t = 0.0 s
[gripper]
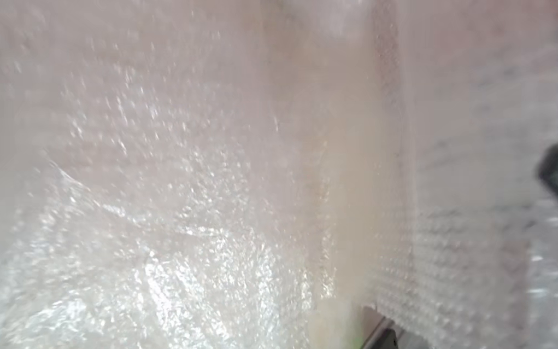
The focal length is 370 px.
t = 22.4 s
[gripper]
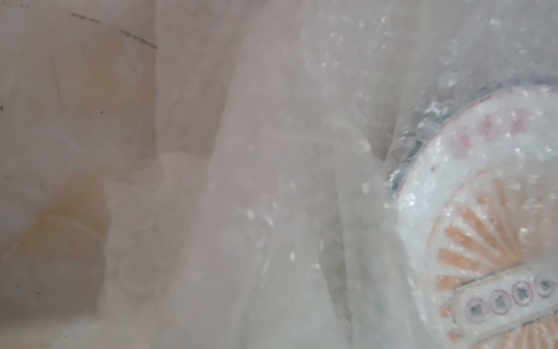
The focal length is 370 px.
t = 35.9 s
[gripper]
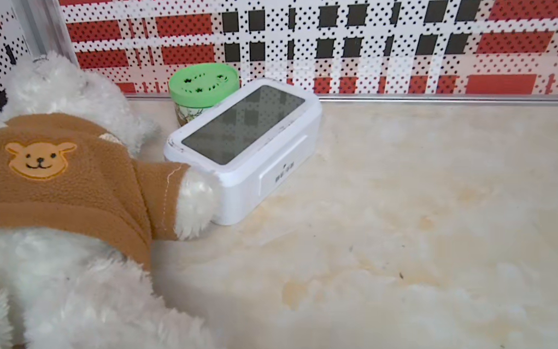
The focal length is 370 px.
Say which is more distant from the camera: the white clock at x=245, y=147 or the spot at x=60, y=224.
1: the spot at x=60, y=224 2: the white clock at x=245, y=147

2

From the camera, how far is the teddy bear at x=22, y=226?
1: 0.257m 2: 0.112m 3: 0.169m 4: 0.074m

3

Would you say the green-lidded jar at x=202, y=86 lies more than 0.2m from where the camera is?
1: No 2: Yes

2

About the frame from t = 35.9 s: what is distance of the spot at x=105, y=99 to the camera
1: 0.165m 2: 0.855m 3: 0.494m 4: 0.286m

4

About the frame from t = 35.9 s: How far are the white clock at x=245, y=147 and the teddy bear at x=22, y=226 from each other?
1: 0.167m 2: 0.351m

1

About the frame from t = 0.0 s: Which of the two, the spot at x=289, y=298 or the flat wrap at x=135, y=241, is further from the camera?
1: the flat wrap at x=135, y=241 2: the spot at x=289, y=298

2

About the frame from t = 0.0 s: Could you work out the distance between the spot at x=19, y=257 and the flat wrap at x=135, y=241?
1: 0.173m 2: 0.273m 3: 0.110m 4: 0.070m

4

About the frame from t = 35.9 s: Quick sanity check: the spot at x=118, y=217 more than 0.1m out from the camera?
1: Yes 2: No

1

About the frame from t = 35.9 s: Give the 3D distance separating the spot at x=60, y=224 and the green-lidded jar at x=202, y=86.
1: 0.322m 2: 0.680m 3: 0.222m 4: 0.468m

3

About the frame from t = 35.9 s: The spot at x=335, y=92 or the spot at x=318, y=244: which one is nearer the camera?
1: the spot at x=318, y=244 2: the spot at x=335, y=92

1

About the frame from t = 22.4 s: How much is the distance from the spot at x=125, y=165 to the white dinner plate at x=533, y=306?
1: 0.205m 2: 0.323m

1

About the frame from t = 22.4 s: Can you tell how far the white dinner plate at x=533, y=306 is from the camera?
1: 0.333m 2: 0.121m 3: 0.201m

3

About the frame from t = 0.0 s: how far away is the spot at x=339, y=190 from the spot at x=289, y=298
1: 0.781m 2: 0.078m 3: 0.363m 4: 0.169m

4

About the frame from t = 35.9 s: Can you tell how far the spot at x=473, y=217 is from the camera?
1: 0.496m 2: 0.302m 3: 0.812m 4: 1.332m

2

